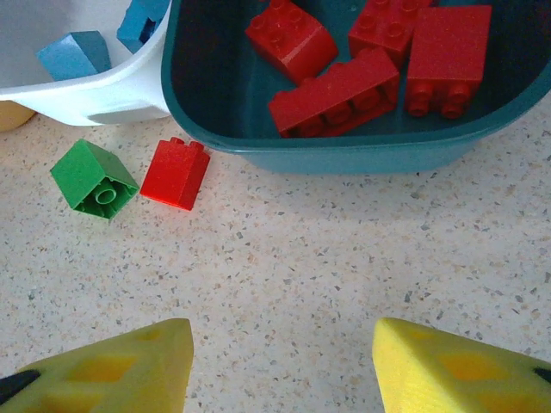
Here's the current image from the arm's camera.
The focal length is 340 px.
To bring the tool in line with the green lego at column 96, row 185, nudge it left.
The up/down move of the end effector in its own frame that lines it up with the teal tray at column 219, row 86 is 5 cm up.
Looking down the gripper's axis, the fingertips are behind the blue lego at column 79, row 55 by 19 cm.
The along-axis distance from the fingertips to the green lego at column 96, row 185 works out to 13 cm.
